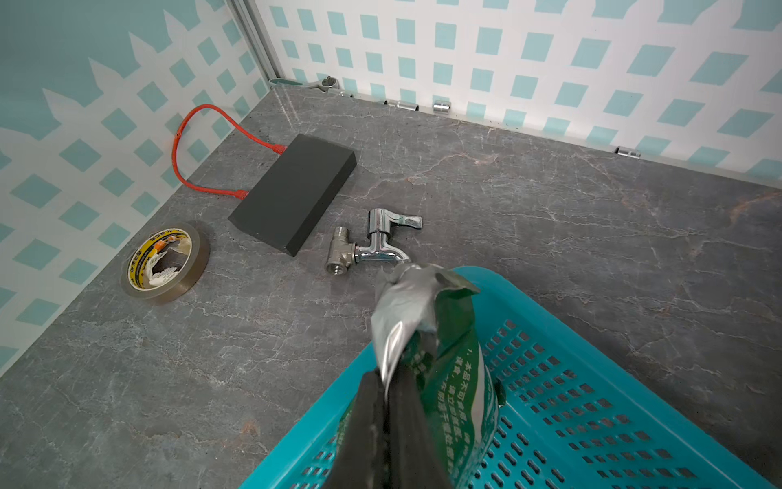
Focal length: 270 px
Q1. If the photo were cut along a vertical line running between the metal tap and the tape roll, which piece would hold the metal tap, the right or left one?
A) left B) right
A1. B

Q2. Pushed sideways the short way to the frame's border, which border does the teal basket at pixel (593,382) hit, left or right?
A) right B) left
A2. A

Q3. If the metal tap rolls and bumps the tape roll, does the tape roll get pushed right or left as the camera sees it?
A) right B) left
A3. B

